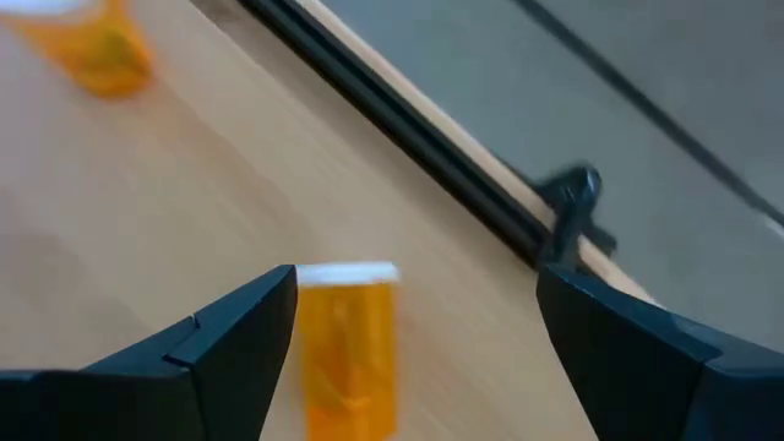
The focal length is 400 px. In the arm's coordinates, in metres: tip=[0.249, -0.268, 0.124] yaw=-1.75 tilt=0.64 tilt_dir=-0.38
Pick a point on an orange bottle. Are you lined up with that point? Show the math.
Orange bottle: pixel (347, 289)
Where the gripper would land if lowered vertically: (380, 309)
Offset right in the picture ≈ -0.019 m
Offset up in the picture ≈ 0.010 m
Picture right, in the arm's axes = (cos(yaw), sin(yaw)) = (cos(-1.75), sin(-1.75)) = (-0.178, -0.984)
Picture up, in the arm's axes = (-sin(yaw), cos(yaw)) = (0.984, -0.178)
Move = offset right × picture right + offset up × picture up = -0.019 × (-0.178, -0.984) + 0.010 × (0.984, -0.178) = (0.013, 0.017) m
Target = tip + move = (0.249, -0.268) + (0.013, 0.017) = (0.262, -0.251) m
Distance to move = √(0.013² + 0.017²) = 0.021 m
Lined up (within 0.02 m)? 0.021 ≥ 0.02, so no
